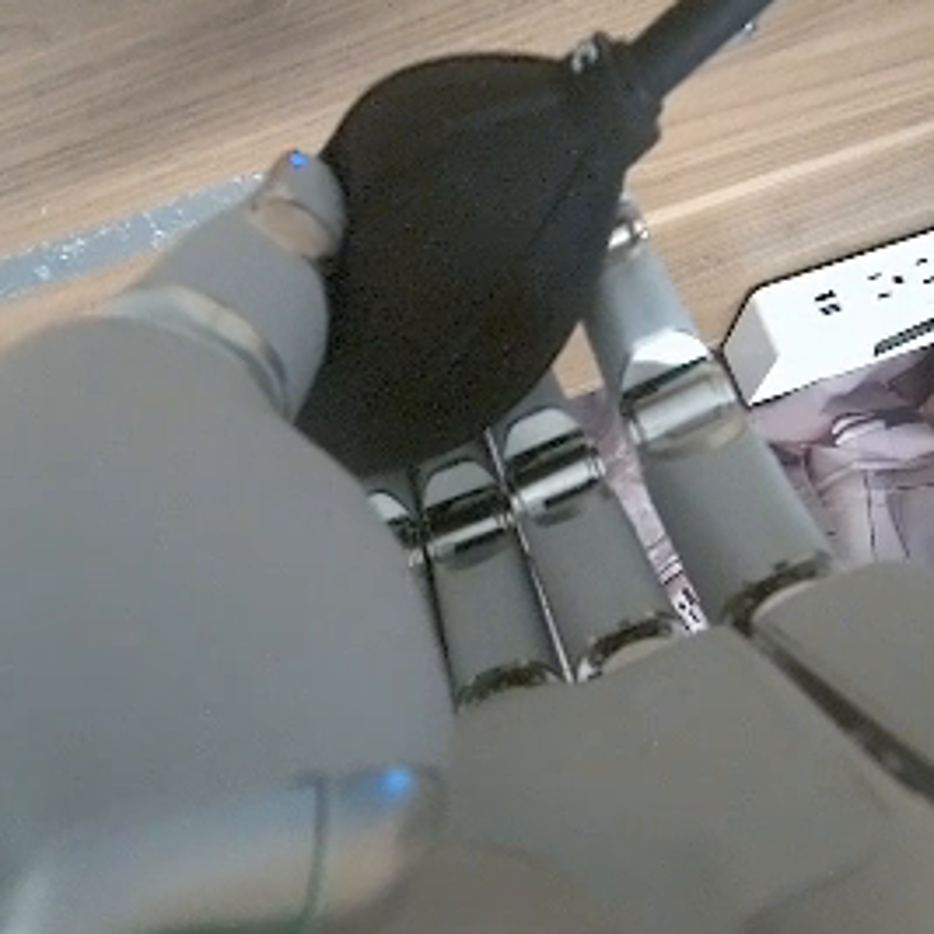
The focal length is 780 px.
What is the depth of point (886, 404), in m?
0.54
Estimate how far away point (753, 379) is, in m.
0.51
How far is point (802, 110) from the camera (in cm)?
34.4
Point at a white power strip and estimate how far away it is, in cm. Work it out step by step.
Location: (844, 316)
Edge pixels: (839, 264), (873, 367)
Span in pixels = √((873 - 839)² + (367 - 264)²) = 108 px
True span ≈ 6.9 cm
Distance from the camera = focal length × true span / span in pixels = 780 × 6.9 / 108 = 49.8 cm
